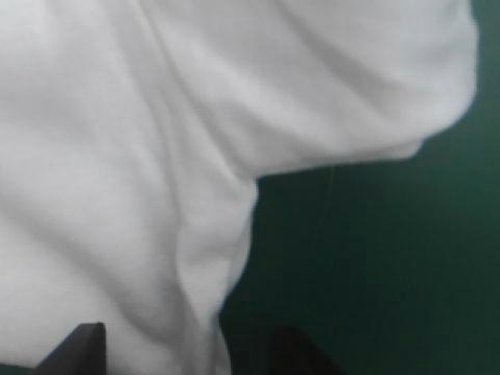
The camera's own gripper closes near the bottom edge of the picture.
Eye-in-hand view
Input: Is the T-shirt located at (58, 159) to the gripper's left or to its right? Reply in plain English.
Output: The side of the gripper that the T-shirt located at (58, 159) is on is the left.
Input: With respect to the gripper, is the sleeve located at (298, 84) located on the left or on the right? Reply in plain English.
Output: Measured against the claw, the sleeve located at (298, 84) lies right.
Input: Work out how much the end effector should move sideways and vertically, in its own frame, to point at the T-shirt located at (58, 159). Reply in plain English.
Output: Aligning the claw with the T-shirt located at (58, 159) in the tool frame takes 2.9 cm to the left and 4.6 cm up.
